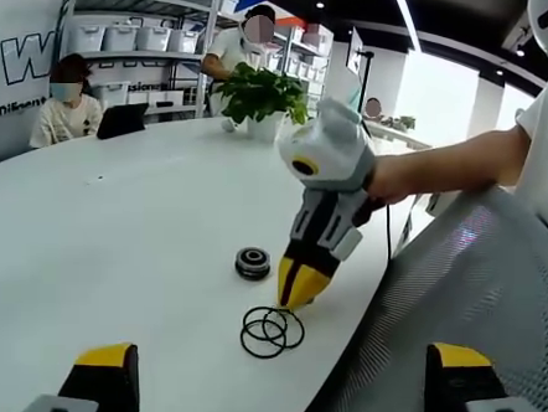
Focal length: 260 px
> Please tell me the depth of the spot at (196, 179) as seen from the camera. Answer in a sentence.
It's roughly 56.5 cm from the lens.
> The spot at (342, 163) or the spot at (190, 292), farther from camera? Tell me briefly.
The spot at (190, 292).
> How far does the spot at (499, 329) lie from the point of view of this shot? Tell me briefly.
Roughly 10.5 cm from the viewpoint.
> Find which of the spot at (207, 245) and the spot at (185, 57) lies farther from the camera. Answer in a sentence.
The farther one is the spot at (185, 57).
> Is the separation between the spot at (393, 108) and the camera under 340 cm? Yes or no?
No.
